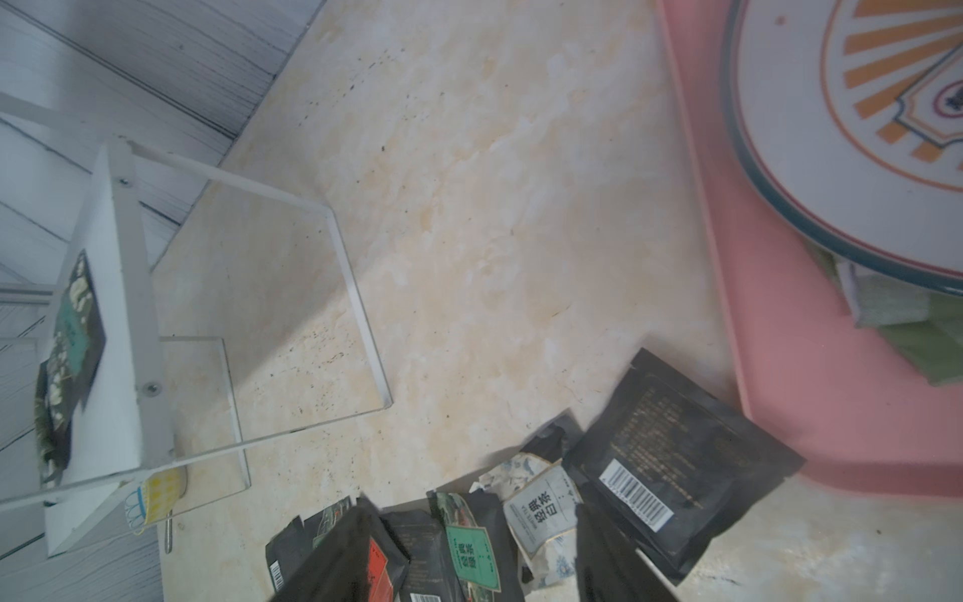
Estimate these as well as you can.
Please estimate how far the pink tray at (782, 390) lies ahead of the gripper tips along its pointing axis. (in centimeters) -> 6.2 cm
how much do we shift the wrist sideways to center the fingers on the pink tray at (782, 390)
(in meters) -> right by 0.138 m
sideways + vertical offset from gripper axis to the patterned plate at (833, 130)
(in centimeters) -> right by 14.2 cm and up by 9.1 cm
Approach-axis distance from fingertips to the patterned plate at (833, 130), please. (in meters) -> 0.091 m
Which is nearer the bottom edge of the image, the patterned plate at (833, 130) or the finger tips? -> the finger tips
